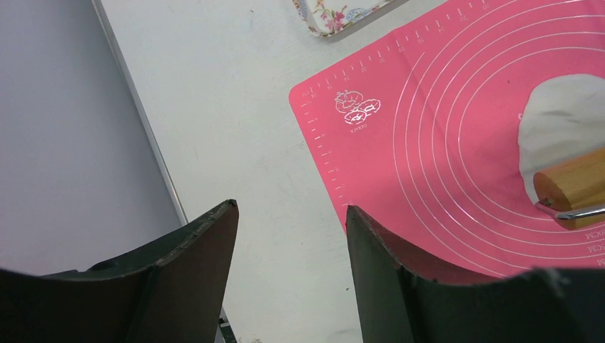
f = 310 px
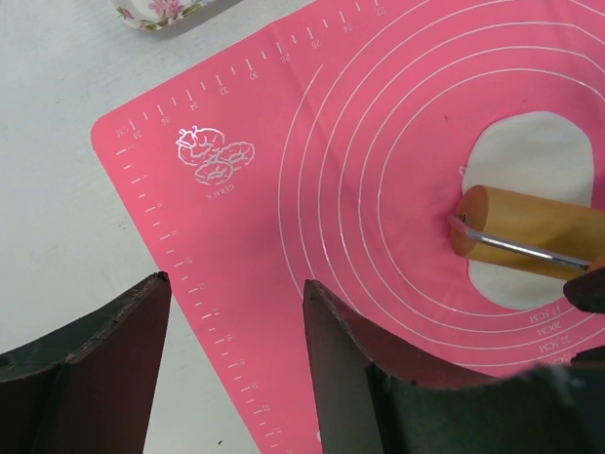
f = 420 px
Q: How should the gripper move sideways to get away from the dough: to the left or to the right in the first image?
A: left
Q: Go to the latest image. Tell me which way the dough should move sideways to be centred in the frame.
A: left
